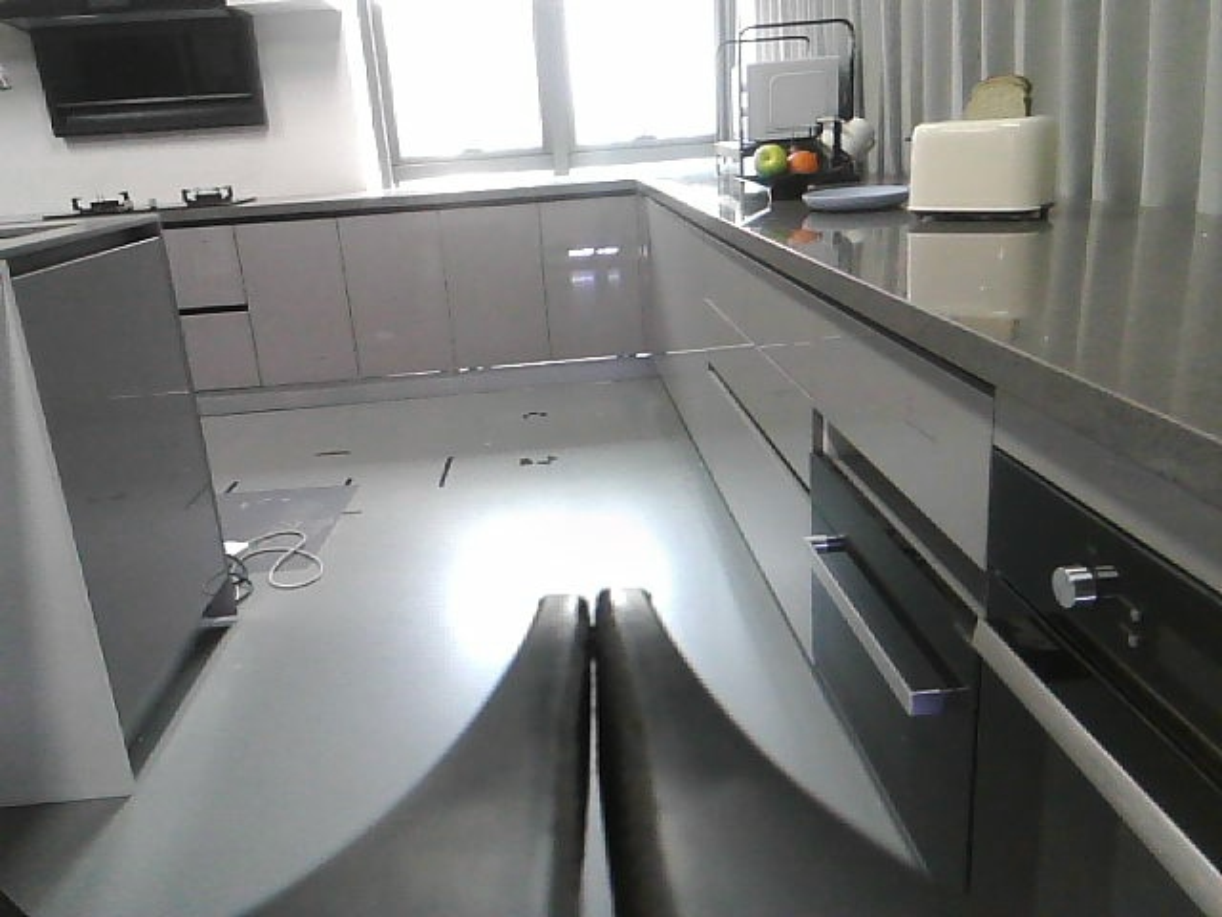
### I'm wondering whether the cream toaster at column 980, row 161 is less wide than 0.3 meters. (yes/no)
Yes

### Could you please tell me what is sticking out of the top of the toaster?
Slices of bread are sticking out of the top of the toaster.

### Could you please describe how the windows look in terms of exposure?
The windows are overexposed and appear almost pure white.

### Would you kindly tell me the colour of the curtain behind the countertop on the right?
Light grey

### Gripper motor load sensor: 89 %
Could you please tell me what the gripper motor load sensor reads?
The gripper motor load sensor reads 89 %.

